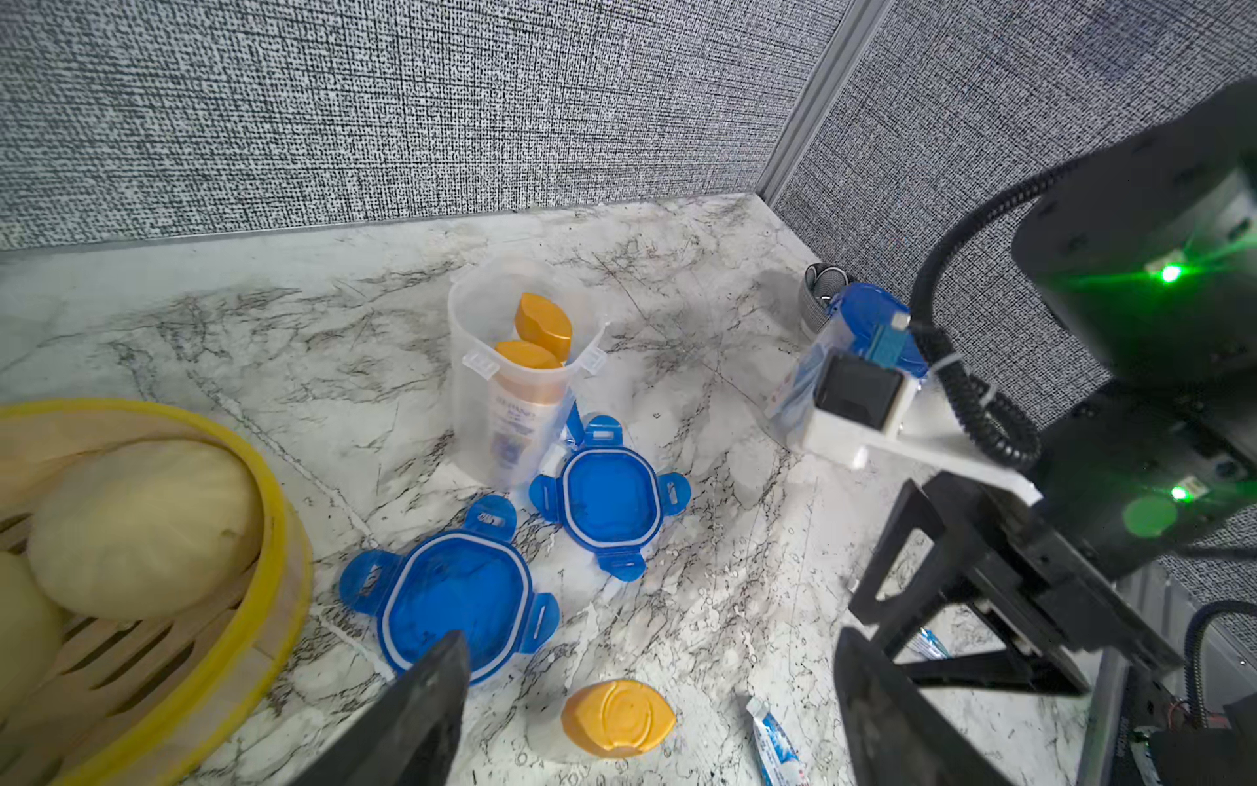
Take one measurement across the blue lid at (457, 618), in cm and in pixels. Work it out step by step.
Physical span ≈ 8.2 cm
Edges: (422, 542), (485, 677)
Span in pixels = sqrt((485 - 422)^2 + (677 - 542)^2) = 149 px
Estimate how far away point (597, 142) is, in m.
0.536
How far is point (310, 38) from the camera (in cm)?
33.2
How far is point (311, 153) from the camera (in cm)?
37.5
